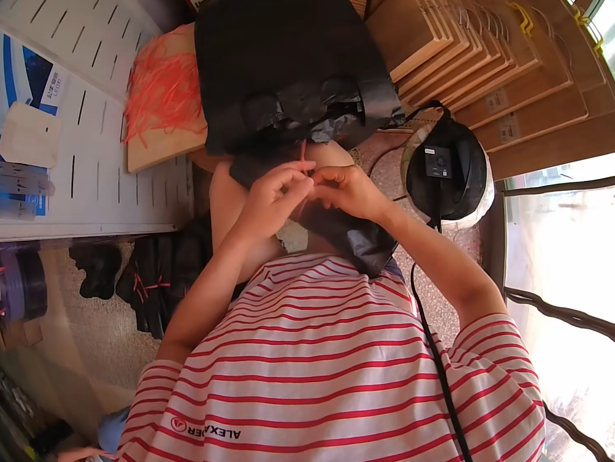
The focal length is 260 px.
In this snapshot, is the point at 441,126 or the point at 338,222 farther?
the point at 441,126

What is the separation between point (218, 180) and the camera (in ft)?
1.53

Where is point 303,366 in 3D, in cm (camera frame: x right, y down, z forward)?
(-0.4, 11.9, 20.3)

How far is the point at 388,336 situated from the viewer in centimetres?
22.0

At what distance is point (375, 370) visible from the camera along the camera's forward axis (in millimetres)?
187

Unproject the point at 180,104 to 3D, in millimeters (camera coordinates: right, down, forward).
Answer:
(-280, -275, 462)

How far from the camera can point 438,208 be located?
0.57m

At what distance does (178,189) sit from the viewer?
32.46 inches

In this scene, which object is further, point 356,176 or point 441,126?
point 441,126

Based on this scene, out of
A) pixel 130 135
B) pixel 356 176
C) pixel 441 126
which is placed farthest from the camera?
pixel 441 126

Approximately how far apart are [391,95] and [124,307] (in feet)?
4.35

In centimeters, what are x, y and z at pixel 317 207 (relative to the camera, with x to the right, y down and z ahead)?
(1.7, -3.8, 42.1)

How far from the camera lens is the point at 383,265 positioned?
0.43 meters

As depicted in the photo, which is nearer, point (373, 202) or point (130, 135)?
point (373, 202)

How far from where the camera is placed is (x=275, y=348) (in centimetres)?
22.3

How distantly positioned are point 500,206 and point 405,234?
0.79m

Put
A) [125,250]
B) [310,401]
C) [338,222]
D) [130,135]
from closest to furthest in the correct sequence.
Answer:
[310,401] < [338,222] < [130,135] < [125,250]

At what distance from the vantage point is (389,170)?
92.0 centimetres

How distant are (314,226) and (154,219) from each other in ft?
1.66

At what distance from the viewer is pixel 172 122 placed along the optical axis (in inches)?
18.66

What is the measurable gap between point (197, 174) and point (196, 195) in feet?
0.29

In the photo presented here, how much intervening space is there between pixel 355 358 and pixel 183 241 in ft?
2.40

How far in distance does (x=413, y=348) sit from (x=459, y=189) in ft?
1.57
